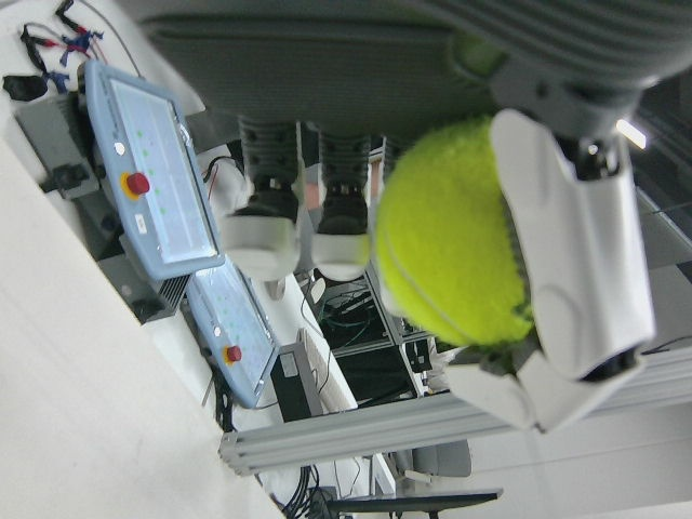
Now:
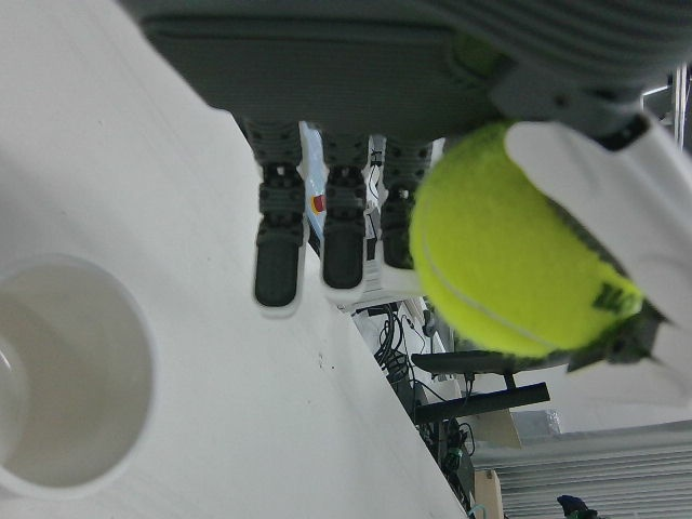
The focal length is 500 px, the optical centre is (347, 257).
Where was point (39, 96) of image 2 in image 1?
out of view
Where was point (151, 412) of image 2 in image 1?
out of view
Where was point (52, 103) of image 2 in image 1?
out of view
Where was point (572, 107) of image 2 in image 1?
on the gripper
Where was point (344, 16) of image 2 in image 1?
on the gripper
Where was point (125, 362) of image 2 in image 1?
out of view
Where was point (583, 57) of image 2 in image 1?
on the gripper
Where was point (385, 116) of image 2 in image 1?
on the gripper
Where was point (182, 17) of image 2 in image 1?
on the gripper
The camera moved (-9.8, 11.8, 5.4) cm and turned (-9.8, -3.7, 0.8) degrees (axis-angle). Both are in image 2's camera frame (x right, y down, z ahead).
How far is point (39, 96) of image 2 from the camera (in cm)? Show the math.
Same point in image 1: out of view, so can't triangulate
Depth by eye ≈ 32.7 cm
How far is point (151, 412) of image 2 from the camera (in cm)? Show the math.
Same point in image 1: out of view, so can't triangulate
Depth by eye ≈ 23.5 cm
